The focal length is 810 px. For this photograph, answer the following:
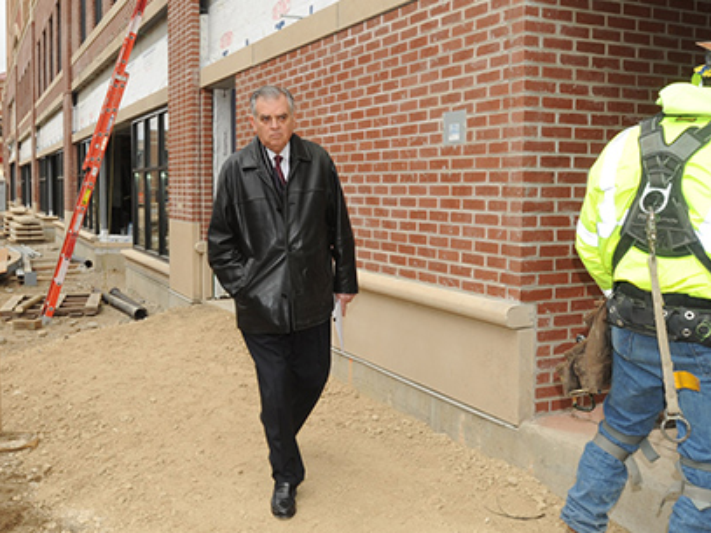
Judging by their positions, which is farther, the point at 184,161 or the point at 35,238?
the point at 35,238

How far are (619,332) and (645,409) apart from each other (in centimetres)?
30

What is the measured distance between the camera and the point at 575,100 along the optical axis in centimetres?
445

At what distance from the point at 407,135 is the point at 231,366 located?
2.68m

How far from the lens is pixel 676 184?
2.69 metres

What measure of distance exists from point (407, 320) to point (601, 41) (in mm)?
2156

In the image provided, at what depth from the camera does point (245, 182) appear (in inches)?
159

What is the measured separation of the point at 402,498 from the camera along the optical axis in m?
4.35

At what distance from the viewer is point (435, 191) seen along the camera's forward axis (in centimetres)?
518

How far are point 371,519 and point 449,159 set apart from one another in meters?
2.19

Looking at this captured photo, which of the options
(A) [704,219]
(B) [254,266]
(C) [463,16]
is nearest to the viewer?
(A) [704,219]

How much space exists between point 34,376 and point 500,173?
4821 mm

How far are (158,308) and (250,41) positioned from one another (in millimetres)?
5538

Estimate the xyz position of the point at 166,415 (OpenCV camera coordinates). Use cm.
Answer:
(-134, 106, 584)

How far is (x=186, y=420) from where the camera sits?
569 centimetres

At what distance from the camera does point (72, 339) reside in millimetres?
8641

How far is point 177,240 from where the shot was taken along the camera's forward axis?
37.2 ft

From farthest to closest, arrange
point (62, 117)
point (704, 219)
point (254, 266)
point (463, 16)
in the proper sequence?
point (62, 117) > point (463, 16) > point (254, 266) > point (704, 219)

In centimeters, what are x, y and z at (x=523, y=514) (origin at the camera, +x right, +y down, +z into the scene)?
(85, 126, 410)

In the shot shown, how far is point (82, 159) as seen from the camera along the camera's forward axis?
2083 centimetres

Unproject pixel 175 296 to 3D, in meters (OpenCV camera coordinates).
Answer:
(-2.52, 0.42, 11.48)

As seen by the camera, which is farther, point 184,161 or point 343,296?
point 184,161
